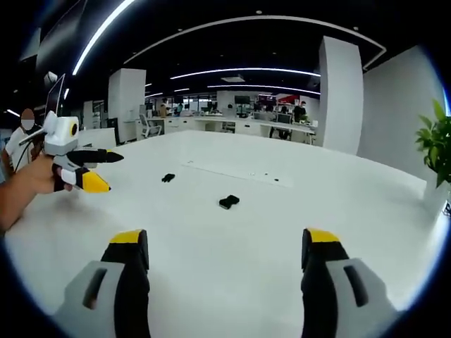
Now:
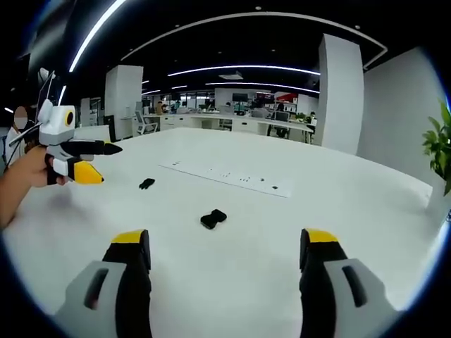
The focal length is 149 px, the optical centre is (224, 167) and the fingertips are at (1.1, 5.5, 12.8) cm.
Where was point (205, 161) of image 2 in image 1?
[215, 161]
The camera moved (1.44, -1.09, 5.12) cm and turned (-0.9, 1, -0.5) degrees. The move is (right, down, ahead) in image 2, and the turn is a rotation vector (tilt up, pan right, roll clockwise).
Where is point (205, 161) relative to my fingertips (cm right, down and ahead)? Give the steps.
In image 1: (215, 161)
Lens distortion: small
With the camera's turn undone = (215, 161) rotated by (0.9, -1, 0.5) degrees = (212, 159)
Shift in x = 212 − 205 = 7 px, too small to triangulate
Estimated depth ≈ 36.3 cm
Right of the camera ≈ -4.8 cm
Down from the camera ≈ -1.5 cm
From the fingertips = (right, down, depth) − fingertips = (-4.8, -1.5, 36.3) − (1.1, 5.5, 12.8) = (-5.9, -7.0, 23.5) cm
Between the fingers? no
